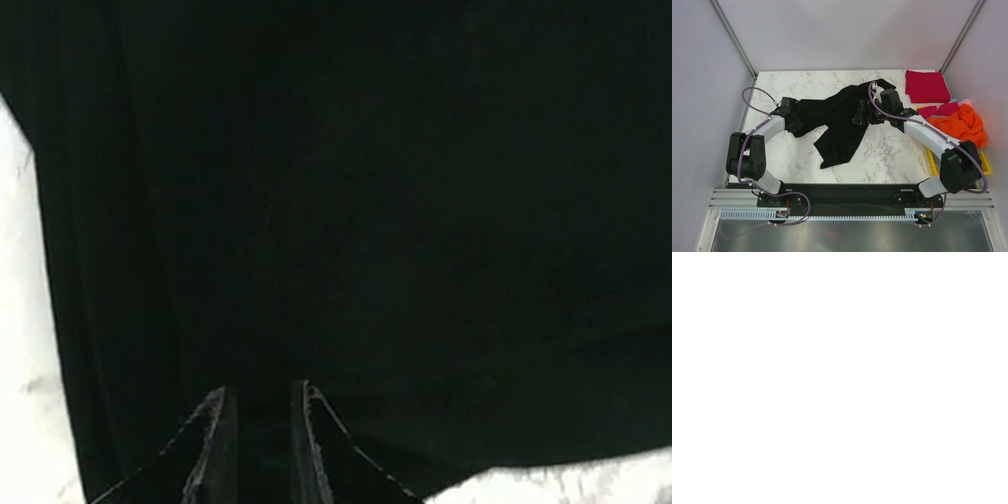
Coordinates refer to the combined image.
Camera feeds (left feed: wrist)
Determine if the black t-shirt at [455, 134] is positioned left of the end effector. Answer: no
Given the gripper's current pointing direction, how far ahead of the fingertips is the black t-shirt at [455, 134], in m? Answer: about 0.051 m
